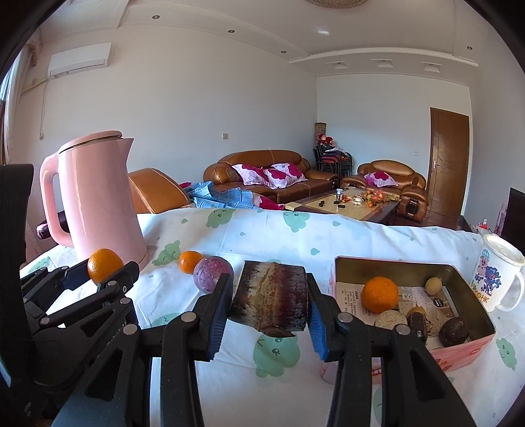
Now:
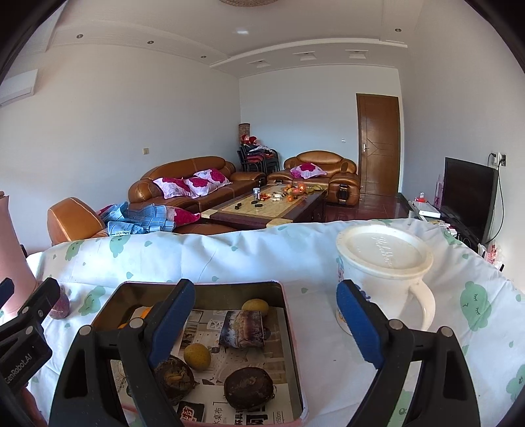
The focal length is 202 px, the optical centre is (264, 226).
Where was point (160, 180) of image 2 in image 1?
[239, 166]
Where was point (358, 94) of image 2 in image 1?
[432, 109]
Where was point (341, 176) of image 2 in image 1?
[412, 190]
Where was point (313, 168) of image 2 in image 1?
[386, 177]
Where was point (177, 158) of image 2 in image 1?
[255, 147]
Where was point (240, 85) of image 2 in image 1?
[318, 84]
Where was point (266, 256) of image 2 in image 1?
[432, 248]
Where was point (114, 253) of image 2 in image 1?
[292, 227]
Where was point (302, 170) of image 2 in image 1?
[376, 178]
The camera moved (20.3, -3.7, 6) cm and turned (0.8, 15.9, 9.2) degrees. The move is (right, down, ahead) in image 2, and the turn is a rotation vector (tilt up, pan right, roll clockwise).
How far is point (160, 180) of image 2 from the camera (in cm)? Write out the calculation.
Match in image 1: (239, 166)
Lens distortion: too large to triangulate
Depth by eye ≈ 224.4 cm
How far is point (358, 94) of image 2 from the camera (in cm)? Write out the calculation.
Match in image 1: (432, 109)
Lens distortion: too large to triangulate
Depth by eye ≈ 310.8 cm
